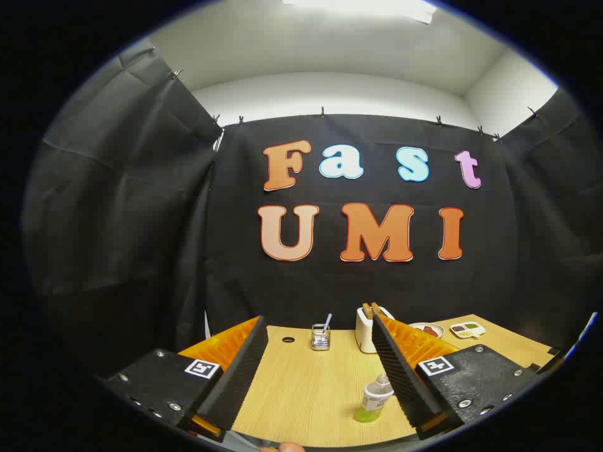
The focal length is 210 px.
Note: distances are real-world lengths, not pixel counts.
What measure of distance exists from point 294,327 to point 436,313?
2.525 feet

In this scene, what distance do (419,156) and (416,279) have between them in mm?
810

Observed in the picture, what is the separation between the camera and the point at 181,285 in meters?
0.832

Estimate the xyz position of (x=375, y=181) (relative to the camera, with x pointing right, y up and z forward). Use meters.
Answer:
(0.388, 0.272, 1.013)

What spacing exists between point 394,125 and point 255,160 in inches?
36.06

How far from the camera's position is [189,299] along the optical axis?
0.855 meters

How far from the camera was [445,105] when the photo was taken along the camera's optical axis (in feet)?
3.665

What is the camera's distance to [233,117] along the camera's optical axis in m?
1.265

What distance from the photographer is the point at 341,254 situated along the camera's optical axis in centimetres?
95.6

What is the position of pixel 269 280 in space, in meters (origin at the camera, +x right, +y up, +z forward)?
(-0.168, -0.318, 1.004)

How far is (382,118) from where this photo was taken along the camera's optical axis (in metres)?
1.105

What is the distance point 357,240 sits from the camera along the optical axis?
955 millimetres

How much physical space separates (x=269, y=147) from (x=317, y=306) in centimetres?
105.7

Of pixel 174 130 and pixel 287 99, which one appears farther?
pixel 287 99

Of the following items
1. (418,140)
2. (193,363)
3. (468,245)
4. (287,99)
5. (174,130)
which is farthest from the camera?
(287,99)

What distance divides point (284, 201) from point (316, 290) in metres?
0.546

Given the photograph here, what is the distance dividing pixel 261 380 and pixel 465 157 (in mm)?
1741

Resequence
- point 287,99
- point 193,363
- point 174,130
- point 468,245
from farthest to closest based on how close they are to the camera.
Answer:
point 287,99
point 468,245
point 174,130
point 193,363

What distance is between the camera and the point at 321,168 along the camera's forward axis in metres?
1.071

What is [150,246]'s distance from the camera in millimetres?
663

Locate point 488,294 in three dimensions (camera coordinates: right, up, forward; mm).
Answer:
(1150, -479, 796)

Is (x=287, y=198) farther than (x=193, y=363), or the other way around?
(x=287, y=198)
